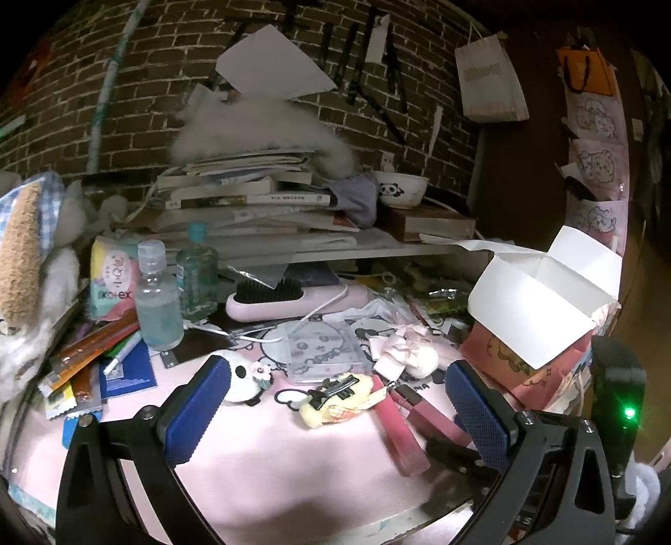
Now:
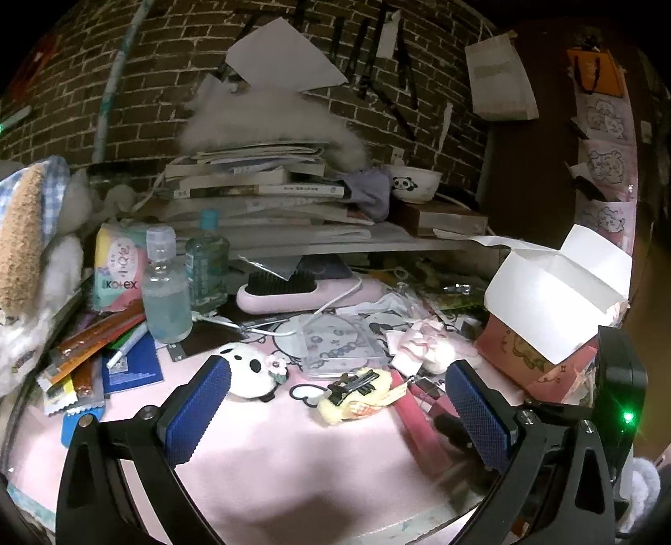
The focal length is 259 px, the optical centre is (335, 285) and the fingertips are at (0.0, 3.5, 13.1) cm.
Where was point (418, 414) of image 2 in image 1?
[398, 418]
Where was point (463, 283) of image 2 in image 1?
[449, 287]
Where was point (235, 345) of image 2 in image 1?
[223, 352]
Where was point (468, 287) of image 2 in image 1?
[454, 292]
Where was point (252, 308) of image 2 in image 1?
[240, 316]
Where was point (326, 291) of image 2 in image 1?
[312, 299]
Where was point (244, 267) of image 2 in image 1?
[233, 276]
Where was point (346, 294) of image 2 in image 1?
[332, 301]
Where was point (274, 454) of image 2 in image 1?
[259, 456]
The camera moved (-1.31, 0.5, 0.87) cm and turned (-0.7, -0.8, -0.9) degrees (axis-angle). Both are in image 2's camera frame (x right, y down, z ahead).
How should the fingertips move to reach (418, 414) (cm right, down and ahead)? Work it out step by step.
Same point in image 1: (398, 418)
Lens distortion: too large to triangulate
Depth by eye ~ 17.3 cm
Right of the camera ~ 6.4 cm
Down from the camera ~ 9.8 cm
From the fingertips = (right, down, depth) - fingertips = (6.4, 9.8, 17.3) - (0.0, 3.5, 13.1) = (6.4, 6.3, 4.2) cm
Is that point where the fingertips would close? no
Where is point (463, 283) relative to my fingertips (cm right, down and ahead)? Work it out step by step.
Same point in image 1: (449, 287)
Lens distortion: too large to triangulate
Depth by eye ~ 32.6 cm
Right of the camera ~ 17.7 cm
Down from the camera ~ -0.4 cm
From the fingertips = (right, down, depth) - fingertips = (17.7, -0.4, 32.6) - (0.0, 3.5, 13.1) = (17.7, -3.9, 19.5) cm
Is that point where the fingertips would close? no
